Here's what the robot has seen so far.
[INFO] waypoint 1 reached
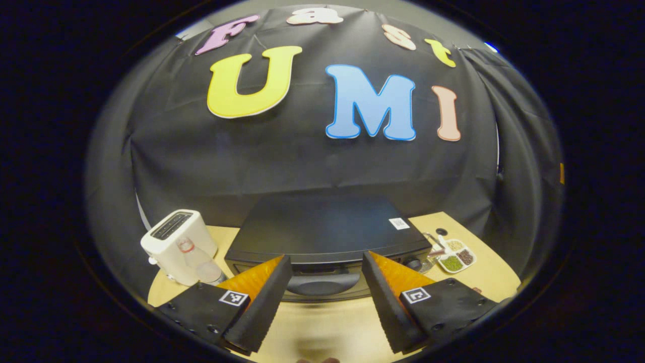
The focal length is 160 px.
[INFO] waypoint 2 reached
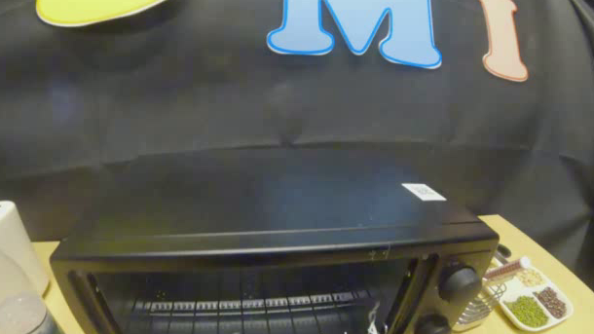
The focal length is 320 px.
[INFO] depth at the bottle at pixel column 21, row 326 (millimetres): 149
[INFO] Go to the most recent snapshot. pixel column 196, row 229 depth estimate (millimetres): 199
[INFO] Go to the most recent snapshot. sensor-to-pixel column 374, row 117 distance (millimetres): 565
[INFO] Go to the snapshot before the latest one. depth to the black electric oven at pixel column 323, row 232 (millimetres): 271
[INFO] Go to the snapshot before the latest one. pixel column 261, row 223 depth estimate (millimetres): 294
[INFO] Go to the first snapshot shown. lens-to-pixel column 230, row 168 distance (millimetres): 483
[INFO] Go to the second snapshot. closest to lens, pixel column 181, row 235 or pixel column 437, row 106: pixel column 181, row 235
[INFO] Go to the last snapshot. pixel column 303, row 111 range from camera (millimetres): 533
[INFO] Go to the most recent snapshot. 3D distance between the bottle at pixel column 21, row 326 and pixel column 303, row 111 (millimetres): 517
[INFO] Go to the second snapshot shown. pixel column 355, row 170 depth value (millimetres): 337
